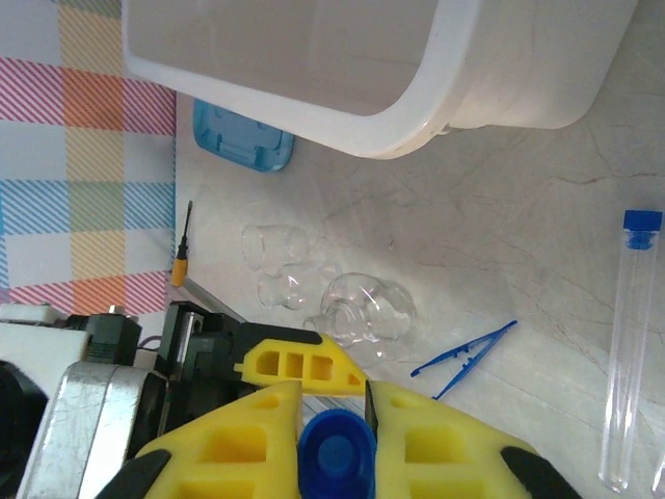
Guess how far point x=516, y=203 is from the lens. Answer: Around 268 mm.
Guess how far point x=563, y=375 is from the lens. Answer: Around 254 mm.
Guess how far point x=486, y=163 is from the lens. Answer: Around 281 mm.
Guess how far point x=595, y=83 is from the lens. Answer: Around 214 mm.
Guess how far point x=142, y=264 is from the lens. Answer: Around 780 mm.
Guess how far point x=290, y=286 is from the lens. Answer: Around 477 mm.
